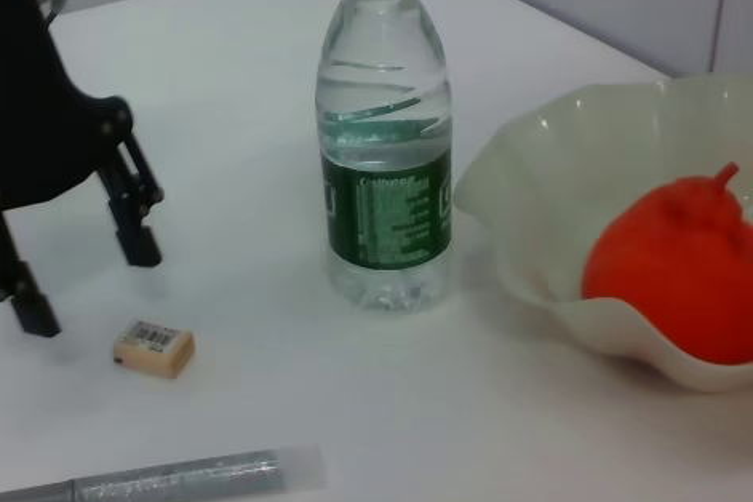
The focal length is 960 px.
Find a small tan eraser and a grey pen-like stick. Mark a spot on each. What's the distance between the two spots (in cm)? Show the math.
Small tan eraser: pixel (154, 349), depth ≈ 44.2 cm
Grey pen-like stick: pixel (159, 483), depth ≈ 38.0 cm
Gap in the image plane ≈ 4.3 cm
Depth gap = 44.2 - 38.0 = 6.2 cm
Total distance = √(gap in the image plane² + depth gap²) = √(4.3² + 6.2²) = 7.5 cm
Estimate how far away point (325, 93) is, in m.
0.419
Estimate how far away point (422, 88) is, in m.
0.410
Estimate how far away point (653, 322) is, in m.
0.388
